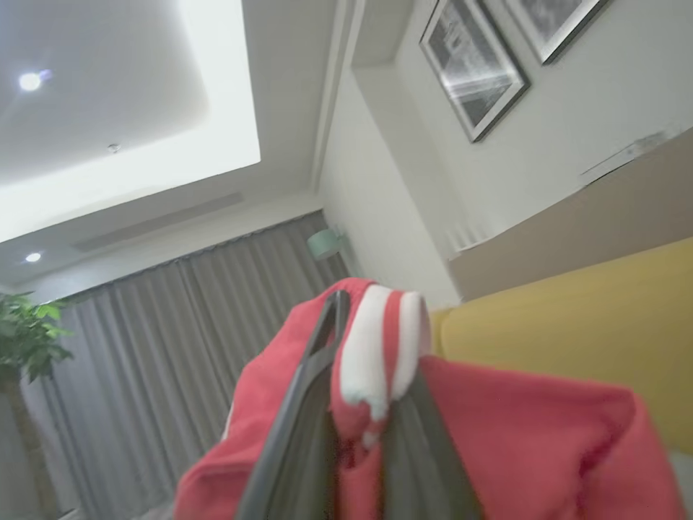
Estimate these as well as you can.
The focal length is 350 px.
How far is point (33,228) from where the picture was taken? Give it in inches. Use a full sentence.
Seen from the camera, point (33,228) lies at a depth of 105.6 inches.
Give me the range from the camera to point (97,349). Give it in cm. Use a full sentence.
The estimated depth of point (97,349) from the camera is 326.1 centimeters.
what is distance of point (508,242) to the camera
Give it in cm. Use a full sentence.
Point (508,242) sits 138.2 centimeters from the camera.
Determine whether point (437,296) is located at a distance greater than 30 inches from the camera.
Yes
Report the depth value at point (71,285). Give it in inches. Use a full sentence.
The depth of point (71,285) is 132.1 inches.
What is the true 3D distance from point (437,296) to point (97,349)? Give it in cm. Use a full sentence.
The estimated distance from point (97,349) to point (437,296) is 317.2 centimeters.
